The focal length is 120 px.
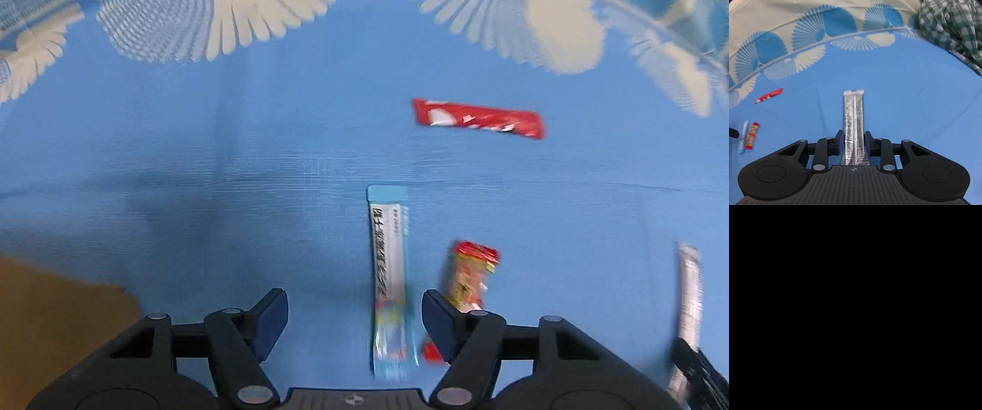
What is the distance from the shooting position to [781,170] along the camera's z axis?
47 mm

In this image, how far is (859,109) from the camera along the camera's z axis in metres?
0.178

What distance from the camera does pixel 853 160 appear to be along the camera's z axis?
0.115 m

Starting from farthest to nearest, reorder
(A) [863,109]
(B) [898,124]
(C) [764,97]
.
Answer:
(C) [764,97]
(A) [863,109]
(B) [898,124]

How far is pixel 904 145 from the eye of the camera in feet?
0.271

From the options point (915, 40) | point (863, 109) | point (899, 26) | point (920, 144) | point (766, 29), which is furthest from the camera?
point (899, 26)

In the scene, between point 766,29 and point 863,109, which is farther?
point 766,29

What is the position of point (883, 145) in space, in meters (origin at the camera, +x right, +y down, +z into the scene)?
(0.022, 0.030, 0.084)

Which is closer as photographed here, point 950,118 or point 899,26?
point 950,118

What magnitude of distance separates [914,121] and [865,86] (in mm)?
119

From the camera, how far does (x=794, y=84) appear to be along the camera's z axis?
0.909 feet

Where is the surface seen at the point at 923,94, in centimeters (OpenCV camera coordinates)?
(13.5, -2.2, 20.4)

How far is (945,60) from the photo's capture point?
0.949 feet

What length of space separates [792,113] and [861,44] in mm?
332

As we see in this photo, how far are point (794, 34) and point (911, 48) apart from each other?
433 millimetres

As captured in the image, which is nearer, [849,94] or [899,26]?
[849,94]

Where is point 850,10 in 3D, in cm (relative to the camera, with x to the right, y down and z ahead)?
(-1.4, -37.8, 35.5)

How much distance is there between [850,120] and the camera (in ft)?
0.515

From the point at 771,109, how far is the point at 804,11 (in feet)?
1.210

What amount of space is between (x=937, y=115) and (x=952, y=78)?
0.158 m

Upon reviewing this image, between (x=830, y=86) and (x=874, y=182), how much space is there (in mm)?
228

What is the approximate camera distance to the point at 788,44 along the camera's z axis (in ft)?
1.175

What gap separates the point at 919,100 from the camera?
7.77 inches
